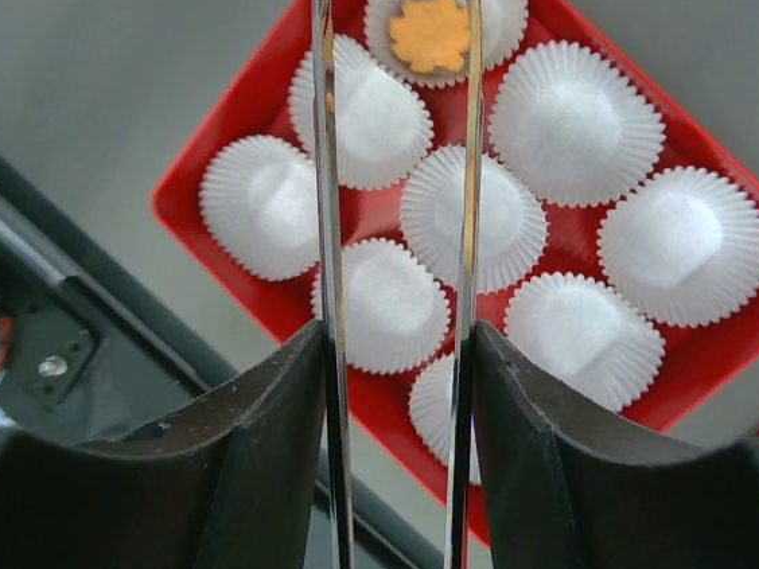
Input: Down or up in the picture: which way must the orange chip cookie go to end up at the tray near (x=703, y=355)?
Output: Down
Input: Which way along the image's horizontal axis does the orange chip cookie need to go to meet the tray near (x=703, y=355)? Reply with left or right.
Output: Right
